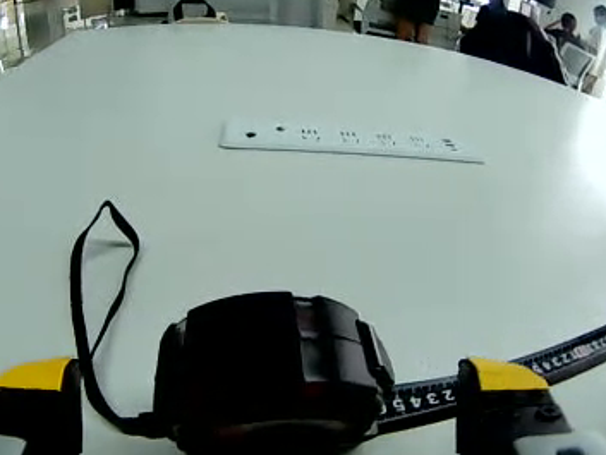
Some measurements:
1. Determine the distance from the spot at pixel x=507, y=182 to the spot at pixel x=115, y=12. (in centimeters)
541.6 centimeters.
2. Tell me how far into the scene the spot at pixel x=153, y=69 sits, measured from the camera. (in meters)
0.481 meters.
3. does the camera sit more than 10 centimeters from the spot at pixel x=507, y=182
Yes.
